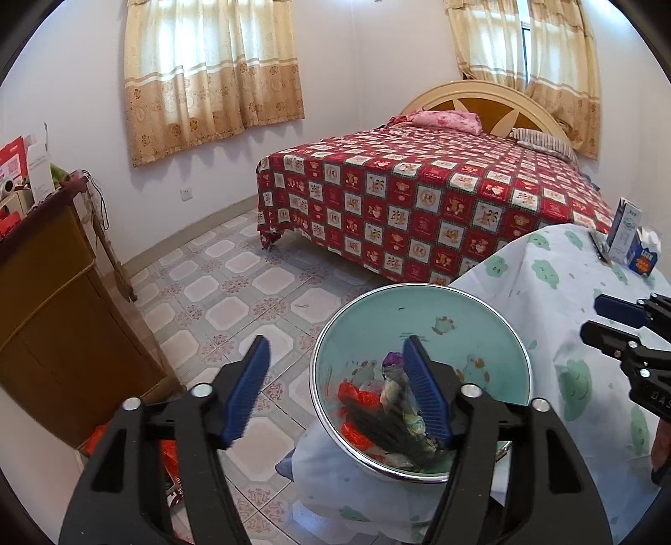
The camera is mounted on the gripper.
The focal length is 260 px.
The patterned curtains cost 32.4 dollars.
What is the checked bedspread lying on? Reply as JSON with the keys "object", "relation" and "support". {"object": "checked bedspread", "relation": "on", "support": "bed"}
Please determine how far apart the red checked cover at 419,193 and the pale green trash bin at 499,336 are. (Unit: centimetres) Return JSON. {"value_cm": 60.6}
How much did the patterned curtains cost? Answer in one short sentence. The patterned curtains cost 32.4 dollars.
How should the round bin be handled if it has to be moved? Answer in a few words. Keep it upright, grip the rim.
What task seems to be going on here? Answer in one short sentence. The gripper seems to be putting rubbish into a bin or picking it out.
